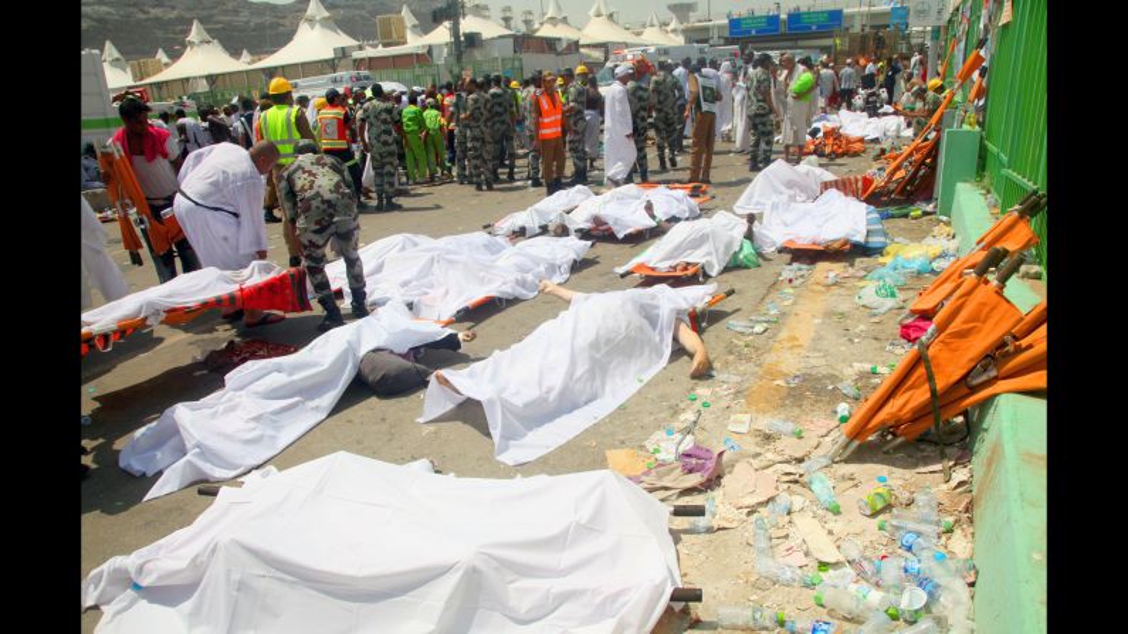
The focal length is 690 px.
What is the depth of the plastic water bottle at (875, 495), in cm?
280.4
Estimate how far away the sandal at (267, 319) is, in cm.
608.6
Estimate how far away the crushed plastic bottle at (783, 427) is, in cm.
356.4
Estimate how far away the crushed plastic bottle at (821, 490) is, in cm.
298.8
